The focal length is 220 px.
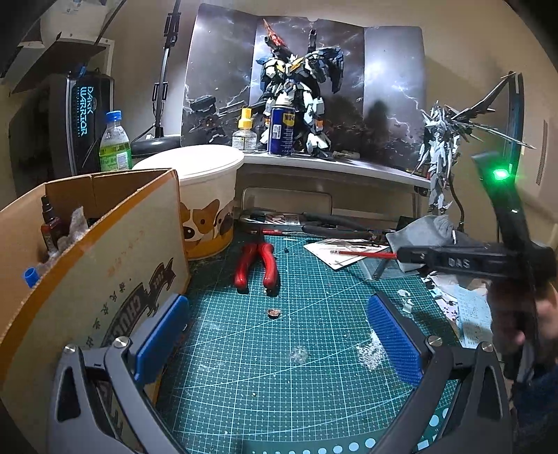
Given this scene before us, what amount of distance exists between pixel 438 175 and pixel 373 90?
25.7 centimetres

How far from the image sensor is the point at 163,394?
0.13 meters

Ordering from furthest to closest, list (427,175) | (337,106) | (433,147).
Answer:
(337,106) → (427,175) → (433,147)

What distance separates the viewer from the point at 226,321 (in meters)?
0.22

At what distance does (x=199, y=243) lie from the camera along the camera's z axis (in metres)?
0.29

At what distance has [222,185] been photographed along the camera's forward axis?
0.27 metres

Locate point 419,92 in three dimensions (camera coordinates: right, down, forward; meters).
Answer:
(0.315, -0.315, 0.324)

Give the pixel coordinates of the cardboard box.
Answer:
(91, 258)

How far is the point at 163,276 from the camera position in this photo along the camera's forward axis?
0.603 feet

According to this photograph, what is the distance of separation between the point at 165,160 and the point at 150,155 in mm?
106

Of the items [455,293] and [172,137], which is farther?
[172,137]

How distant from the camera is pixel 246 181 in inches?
18.39

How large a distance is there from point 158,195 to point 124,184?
3.36 inches

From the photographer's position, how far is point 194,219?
267mm

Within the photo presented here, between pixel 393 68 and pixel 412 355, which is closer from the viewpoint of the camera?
pixel 412 355

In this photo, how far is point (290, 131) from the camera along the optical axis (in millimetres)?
344

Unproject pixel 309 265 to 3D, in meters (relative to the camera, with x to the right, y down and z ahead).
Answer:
(0.048, 0.048, 0.329)

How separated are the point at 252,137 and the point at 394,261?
342 millimetres
